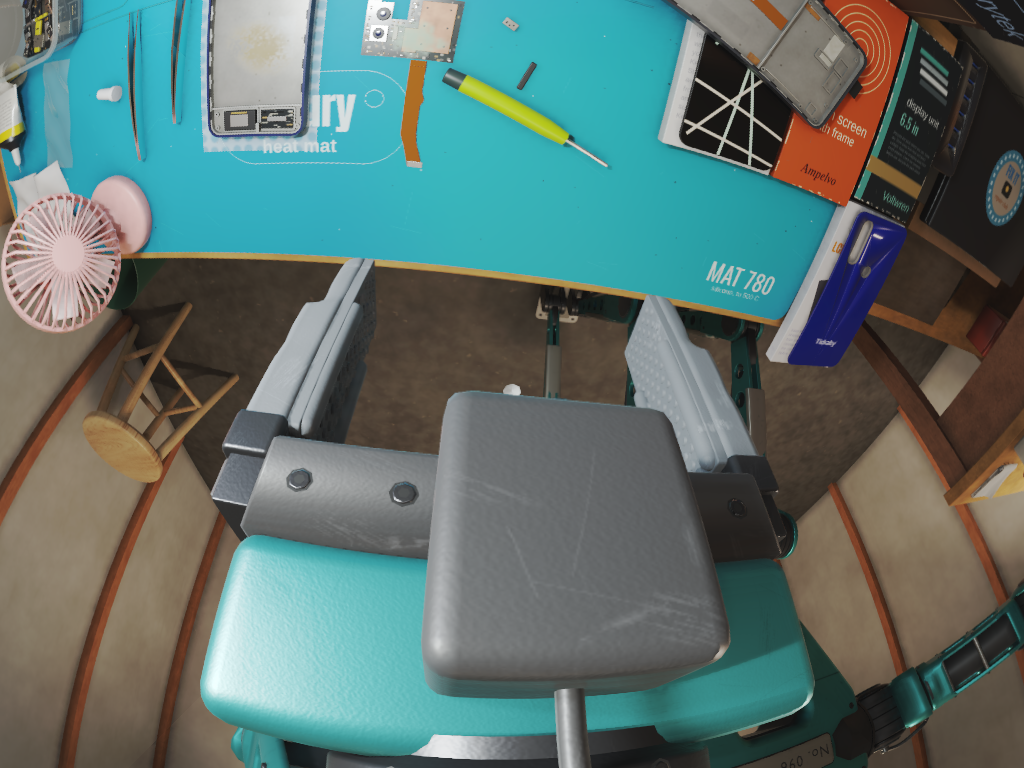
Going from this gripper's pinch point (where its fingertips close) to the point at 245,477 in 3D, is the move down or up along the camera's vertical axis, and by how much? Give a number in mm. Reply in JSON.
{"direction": "down", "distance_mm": 45}

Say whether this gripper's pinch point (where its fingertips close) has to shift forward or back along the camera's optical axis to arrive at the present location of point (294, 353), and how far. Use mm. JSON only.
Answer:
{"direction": "back", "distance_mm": 55}

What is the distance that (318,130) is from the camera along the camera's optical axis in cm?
24.1

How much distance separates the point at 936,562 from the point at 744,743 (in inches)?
70.19

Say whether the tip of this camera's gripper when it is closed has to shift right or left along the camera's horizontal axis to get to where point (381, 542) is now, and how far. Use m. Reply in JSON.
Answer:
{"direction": "left", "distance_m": 0.018}

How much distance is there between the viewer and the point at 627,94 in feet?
0.759

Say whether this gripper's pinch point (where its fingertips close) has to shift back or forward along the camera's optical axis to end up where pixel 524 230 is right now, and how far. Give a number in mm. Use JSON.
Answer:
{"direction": "forward", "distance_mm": 143}

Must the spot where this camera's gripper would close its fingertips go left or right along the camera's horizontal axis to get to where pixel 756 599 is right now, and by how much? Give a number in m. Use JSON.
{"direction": "right", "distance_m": 0.042}

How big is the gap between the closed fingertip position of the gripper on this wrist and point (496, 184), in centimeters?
15.9

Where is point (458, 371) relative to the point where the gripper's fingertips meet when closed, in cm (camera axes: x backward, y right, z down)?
(-116.7, -15.9, -1.0)

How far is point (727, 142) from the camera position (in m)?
0.236

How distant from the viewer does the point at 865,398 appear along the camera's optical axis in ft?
4.753

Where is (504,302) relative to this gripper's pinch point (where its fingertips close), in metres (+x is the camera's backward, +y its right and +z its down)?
(-1.004, -0.019, -0.188)

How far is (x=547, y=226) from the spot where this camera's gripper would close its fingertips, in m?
0.166

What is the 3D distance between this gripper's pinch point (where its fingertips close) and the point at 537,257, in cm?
17.2

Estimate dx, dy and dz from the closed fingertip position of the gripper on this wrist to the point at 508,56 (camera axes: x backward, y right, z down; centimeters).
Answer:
(-6.0, -0.1, -16.9)

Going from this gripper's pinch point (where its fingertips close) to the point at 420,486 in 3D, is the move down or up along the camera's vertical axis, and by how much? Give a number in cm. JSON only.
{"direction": "down", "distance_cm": 4.4}

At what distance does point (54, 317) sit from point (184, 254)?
0.431 feet

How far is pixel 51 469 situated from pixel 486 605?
5.147ft

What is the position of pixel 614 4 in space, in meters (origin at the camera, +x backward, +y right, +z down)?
(-0.191, 0.061, -0.225)
